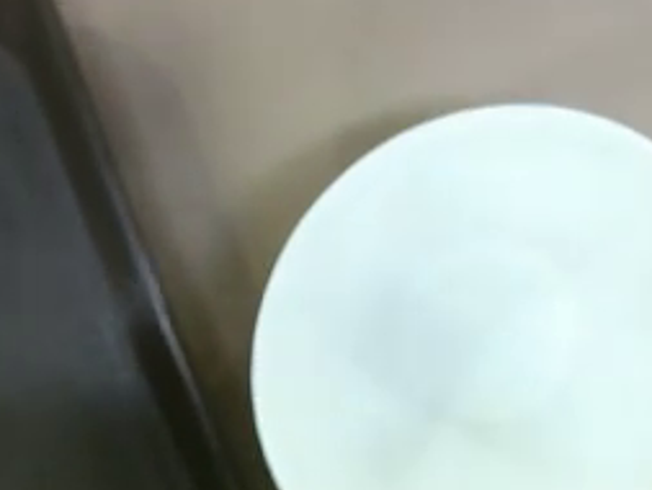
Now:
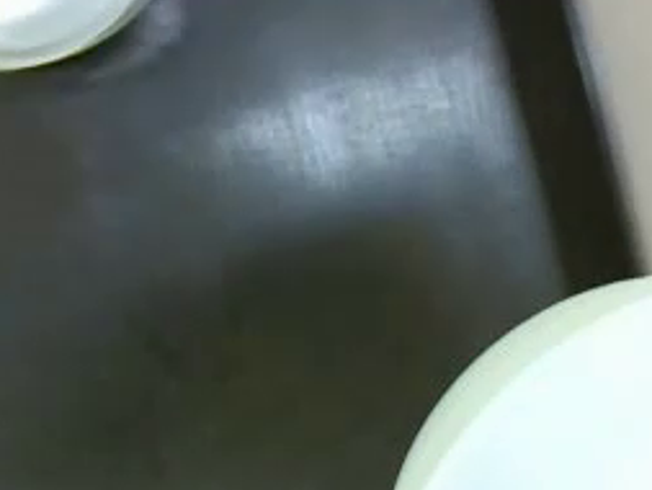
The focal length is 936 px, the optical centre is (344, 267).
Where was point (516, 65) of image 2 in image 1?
out of view
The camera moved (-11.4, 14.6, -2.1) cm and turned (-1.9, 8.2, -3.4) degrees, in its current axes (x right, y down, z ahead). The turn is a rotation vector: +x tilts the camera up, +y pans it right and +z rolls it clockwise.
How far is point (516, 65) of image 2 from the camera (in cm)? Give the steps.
Same point in image 1: out of view, so can't triangulate
Estimated depth ≈ 26.6 cm
